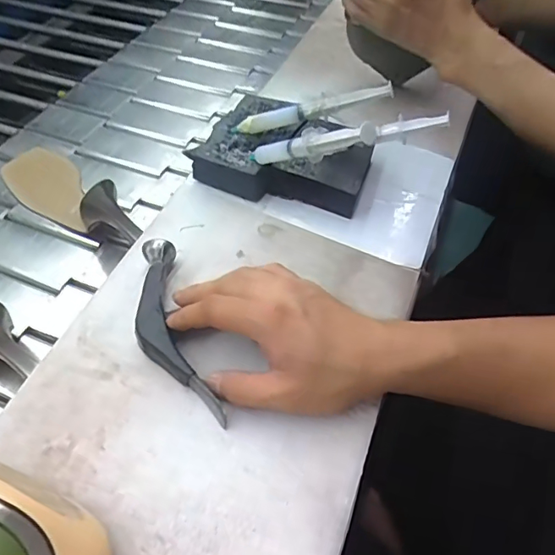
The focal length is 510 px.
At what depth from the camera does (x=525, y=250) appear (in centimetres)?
62.6

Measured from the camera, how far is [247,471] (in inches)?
13.58

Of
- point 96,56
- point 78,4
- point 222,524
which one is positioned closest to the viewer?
point 222,524

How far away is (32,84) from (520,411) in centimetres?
82.4

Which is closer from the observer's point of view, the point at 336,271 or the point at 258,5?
the point at 336,271

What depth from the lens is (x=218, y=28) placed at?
0.88 metres

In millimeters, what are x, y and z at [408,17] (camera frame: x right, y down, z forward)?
(127, -253, 500)

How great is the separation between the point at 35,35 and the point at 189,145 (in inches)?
18.87

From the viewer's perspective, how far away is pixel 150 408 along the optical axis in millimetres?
371

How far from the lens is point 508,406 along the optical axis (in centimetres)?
35.7

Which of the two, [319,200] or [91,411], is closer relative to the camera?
[91,411]

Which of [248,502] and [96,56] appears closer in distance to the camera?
[248,502]

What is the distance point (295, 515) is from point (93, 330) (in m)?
0.21

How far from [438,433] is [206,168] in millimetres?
359

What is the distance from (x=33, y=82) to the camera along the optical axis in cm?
81.4

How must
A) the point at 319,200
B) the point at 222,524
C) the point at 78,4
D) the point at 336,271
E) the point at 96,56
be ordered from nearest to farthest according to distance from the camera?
the point at 222,524 → the point at 336,271 → the point at 319,200 → the point at 96,56 → the point at 78,4

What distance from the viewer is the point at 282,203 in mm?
505

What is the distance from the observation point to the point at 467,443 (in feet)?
1.73

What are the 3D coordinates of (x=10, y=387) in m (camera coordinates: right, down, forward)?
(-0.234, 0.097, 0.451)

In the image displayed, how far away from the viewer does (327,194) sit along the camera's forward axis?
1.587 ft

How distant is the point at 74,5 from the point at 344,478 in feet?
3.32

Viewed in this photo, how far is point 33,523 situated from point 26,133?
1.853ft

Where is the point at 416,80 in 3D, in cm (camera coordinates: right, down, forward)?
(16.9, -23.8, 62.2)
